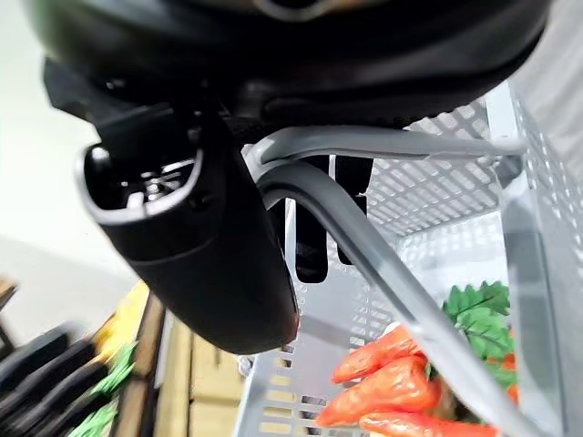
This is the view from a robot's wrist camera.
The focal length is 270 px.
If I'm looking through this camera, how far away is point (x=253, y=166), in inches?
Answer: About 3.2in.
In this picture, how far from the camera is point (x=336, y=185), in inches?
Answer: I'd estimate 3.2in.
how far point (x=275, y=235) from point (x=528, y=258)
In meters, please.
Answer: They're about 0.144m apart.
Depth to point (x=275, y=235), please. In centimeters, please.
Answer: It's 7.4cm away.
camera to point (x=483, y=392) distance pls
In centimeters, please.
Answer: It's 7.9cm away.
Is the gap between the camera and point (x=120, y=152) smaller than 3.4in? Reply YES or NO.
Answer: YES.
